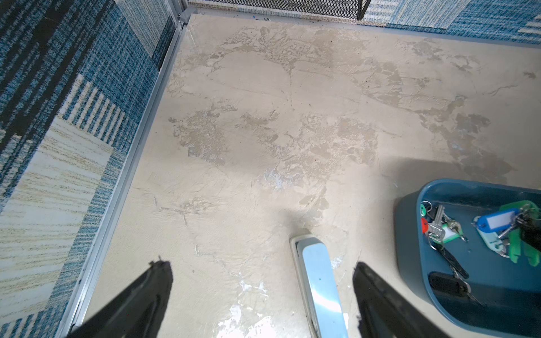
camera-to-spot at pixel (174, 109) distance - 15 inches
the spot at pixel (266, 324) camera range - 11 inches
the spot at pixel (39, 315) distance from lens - 11 inches
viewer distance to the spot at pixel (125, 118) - 15 inches
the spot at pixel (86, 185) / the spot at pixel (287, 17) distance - 20 inches
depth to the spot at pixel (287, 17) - 17 inches
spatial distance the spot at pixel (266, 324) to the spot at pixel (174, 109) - 15 inches
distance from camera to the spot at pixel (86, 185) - 12 inches
